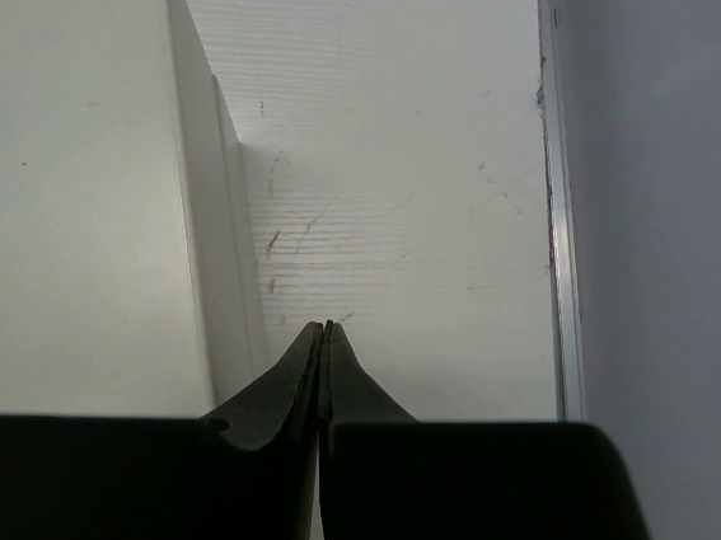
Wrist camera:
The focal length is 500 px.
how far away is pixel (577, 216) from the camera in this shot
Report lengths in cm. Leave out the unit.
31.7
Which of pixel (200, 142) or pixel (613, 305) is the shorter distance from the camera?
pixel (200, 142)
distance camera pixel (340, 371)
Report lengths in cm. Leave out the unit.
10.4
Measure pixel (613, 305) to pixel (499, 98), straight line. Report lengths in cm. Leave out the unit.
14.5
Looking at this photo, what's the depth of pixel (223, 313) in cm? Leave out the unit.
14.8
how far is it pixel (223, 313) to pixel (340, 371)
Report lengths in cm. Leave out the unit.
5.8
